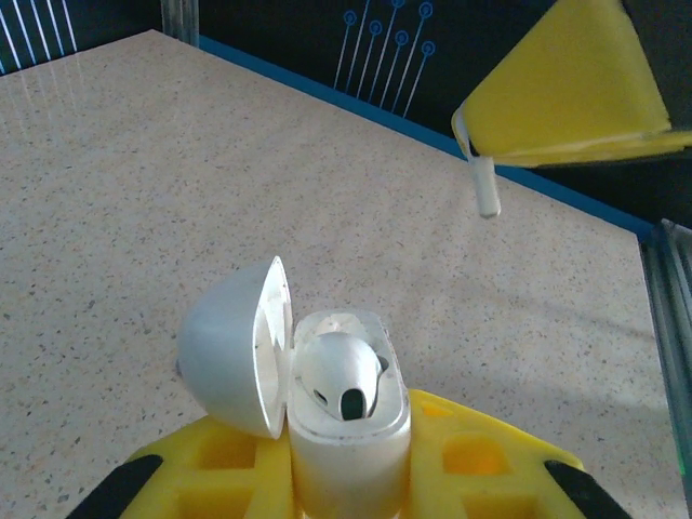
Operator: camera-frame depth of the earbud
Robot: 7 centimeters
